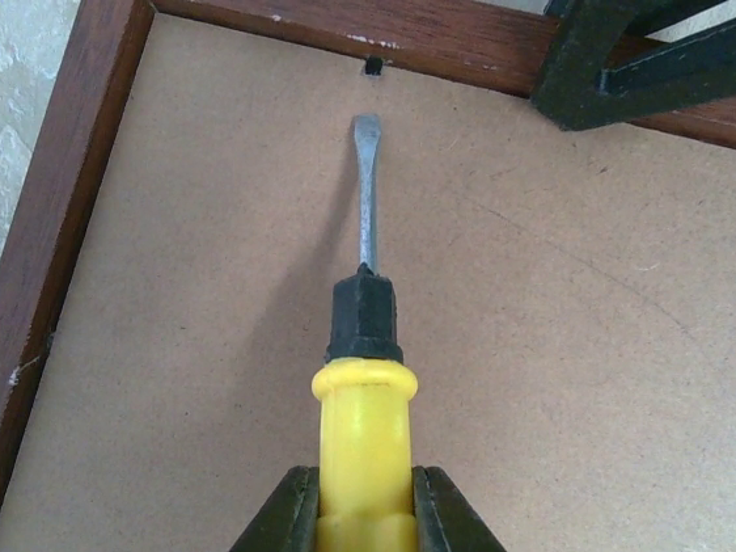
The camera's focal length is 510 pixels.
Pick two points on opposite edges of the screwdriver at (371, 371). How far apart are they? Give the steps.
True span ≈ 1.6 cm
Opposite edges: (318, 371), (410, 371)
Apparent span = 410 - 318 = 92 px
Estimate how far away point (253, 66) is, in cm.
13.4
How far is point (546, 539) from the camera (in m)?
0.12
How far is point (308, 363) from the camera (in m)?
0.13
